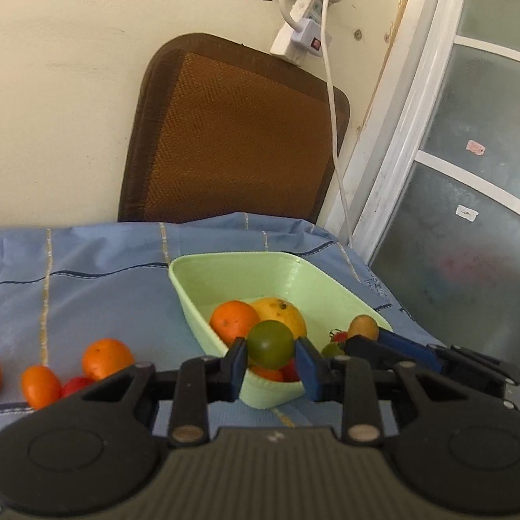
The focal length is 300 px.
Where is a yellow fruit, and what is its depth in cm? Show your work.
Pixel: (275, 309)
Edges: (255, 300), (306, 328)
Apparent size = √((306 - 255)² + (328 - 300)²) = 58 px
Physical size ≈ 4.6 cm
Depth = focal length × physical size / apparent size = 300 × 4.6 / 58 = 23.8 cm
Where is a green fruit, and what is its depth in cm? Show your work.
Pixel: (271, 342)
Edges: (270, 320), (270, 369)
Apparent size = 369 - 320 = 49 px
Physical size ≈ 2.5 cm
Depth = focal length × physical size / apparent size = 300 × 2.5 / 49 = 15.3 cm
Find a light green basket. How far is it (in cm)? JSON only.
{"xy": [209, 280], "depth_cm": 29.8}
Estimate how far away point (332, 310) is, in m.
0.322
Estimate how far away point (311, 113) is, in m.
0.432
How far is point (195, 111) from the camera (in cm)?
32.7
